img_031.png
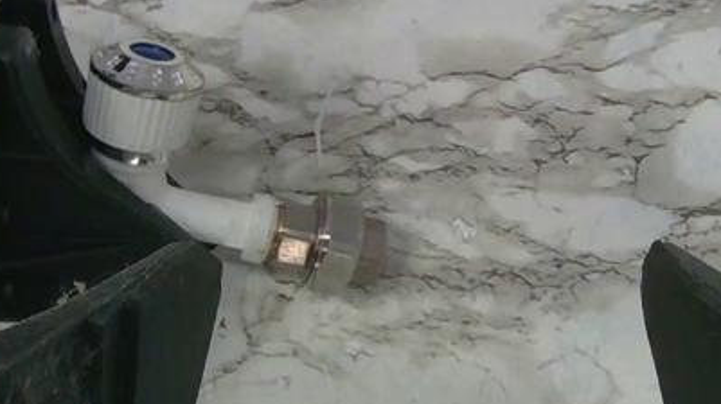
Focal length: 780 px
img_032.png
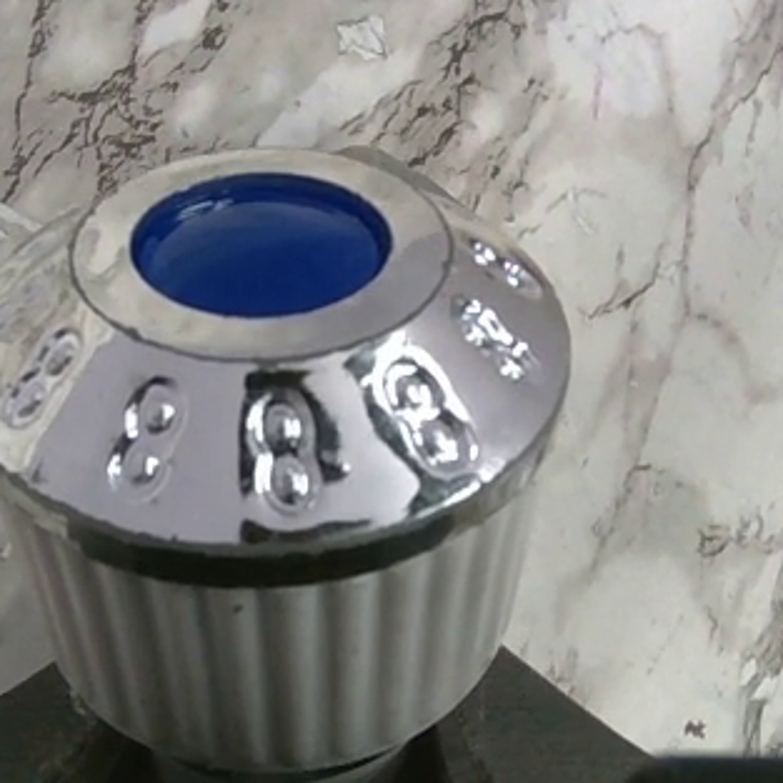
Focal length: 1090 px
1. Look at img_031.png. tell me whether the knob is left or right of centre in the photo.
Left.
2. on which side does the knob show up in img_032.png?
Left.
